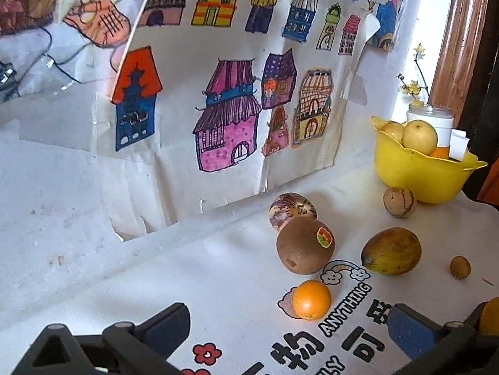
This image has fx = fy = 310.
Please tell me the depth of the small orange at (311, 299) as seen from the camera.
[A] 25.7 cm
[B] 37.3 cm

A

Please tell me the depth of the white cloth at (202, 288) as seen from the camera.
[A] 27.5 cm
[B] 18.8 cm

A

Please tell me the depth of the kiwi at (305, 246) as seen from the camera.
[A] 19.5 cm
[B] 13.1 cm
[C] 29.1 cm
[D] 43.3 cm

C

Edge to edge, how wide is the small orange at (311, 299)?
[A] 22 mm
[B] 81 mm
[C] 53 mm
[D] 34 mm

D

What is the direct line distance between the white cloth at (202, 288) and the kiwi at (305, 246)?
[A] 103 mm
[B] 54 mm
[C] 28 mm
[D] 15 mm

A

